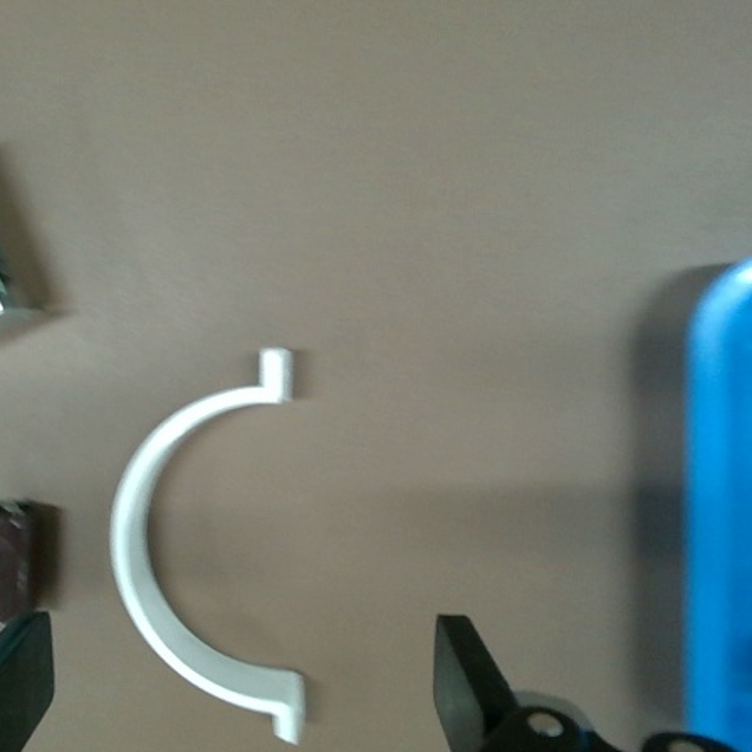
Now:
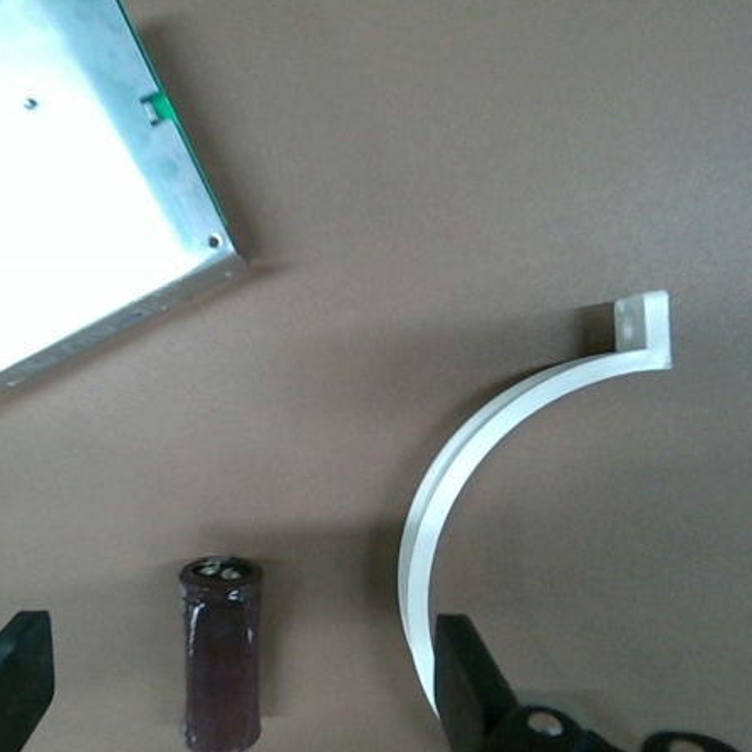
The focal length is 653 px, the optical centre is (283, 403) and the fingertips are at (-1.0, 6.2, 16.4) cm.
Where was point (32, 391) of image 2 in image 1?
out of view
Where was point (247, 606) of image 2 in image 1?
[22, 532]
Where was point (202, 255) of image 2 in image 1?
out of view
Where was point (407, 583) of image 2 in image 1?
[112, 526]
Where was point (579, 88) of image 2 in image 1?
[250, 201]
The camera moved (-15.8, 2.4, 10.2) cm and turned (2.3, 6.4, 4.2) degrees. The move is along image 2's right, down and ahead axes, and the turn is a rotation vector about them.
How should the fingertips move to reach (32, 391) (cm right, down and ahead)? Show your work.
Match in image 1: out of view, so can't triangulate
Estimated depth: about 24.3 cm
Right of the camera = (x - centre x) * depth / focal length = (32 - 283) * 24.3 / 653 = -9.3 cm
Down from the camera = (y - centre y) * depth / focal length = (391 - 403) * 24.3 / 653 = -0.4 cm
From the fingertips = (right, down, depth) - fingertips = (-9.3, -0.4, 24.3) - (-1.0, 6.2, 16.4) = (-8.3, -6.6, 7.9) cm
Between the fingers? no
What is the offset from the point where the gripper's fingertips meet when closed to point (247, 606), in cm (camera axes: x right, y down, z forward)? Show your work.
Match in image 1: (22, 532)
Lens distortion: small
With the camera's turn undone = (22, 532) rotated by (-2.3, -6.4, -4.2) degrees = (-58, 590)
Shift in x = -58 - 247 = -305 px
Pixels from centre = -58 - 283 = -341 px
Depth = (focal length * move right - pixels from centre * move ahead) / shift = (653 * (-15.8) - (-341) * 10.2) / (-305) = (-10317.4 - (-3478.2)) / (-305) = -6839.2 / (-305) = 22.4 cm
Right of the camera = (x - centre x) * depth / focal length = (247 - 283) * 22.4 / 653 = -1.2 cm
Down from the camera = (y - centre y) * depth / focal length = (606 - 403) * 22.4 / 653 = 7.0 cm
From the fingertips = (right, down, depth) - fingertips = (-1.2, 7.0, 22.4) - (-1.0, 6.2, 16.4) = (-0.2, 0.8, 6.0) cm
Between the fingers? no
